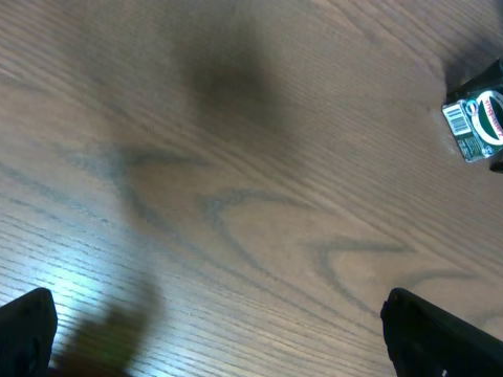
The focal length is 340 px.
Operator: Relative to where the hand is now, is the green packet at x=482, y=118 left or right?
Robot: right
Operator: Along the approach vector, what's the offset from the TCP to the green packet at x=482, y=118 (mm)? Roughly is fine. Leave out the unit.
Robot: 259
